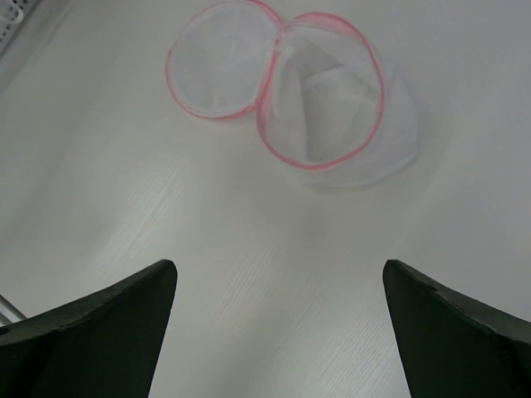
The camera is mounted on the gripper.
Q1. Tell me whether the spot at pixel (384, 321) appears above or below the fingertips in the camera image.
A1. below

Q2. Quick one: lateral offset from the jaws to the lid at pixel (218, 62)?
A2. left: 84 mm

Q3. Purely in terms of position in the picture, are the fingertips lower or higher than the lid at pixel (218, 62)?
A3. lower

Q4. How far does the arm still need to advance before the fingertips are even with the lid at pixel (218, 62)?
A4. 368 mm

